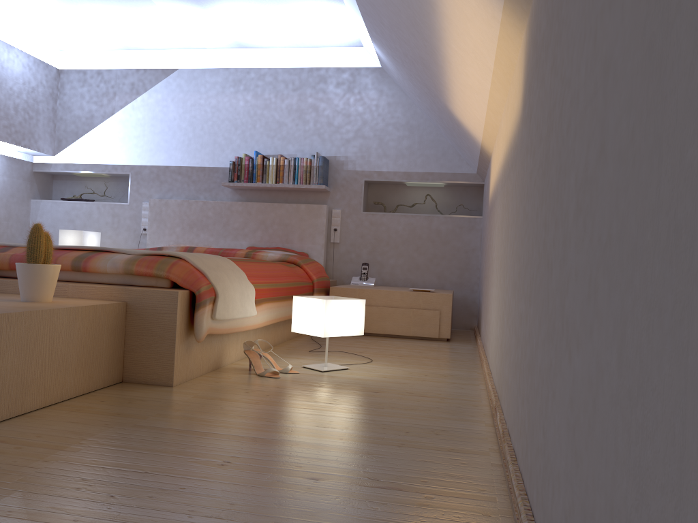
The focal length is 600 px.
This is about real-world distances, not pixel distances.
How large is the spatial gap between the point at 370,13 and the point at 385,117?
1429mm

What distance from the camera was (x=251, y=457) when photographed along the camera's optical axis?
150cm

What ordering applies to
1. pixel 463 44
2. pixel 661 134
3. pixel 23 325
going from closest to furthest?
1. pixel 661 134
2. pixel 23 325
3. pixel 463 44

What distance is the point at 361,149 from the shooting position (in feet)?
17.1

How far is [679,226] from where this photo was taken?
440mm

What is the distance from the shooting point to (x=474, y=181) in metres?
5.04

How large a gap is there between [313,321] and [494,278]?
2.81ft

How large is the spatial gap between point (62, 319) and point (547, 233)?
1530 millimetres

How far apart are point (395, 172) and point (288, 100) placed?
1155 mm

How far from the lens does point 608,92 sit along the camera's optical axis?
27.1 inches

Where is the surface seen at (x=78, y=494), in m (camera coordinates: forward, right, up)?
(1.21, -0.54, -0.47)

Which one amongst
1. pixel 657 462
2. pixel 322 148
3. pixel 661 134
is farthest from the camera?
pixel 322 148

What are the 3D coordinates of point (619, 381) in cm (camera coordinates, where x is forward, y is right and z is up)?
(58, 26, -12)

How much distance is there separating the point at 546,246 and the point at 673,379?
71 centimetres

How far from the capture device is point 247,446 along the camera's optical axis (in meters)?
1.59

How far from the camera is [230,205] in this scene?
5.32 meters

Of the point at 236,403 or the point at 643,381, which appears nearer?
the point at 643,381

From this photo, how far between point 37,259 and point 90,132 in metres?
4.05

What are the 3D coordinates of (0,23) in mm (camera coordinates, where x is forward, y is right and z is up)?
(5015, -2892, 1976)

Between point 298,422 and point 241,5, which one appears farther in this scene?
point 241,5

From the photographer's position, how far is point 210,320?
2.43 metres

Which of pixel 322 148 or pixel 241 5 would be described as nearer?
pixel 241 5

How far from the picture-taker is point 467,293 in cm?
503
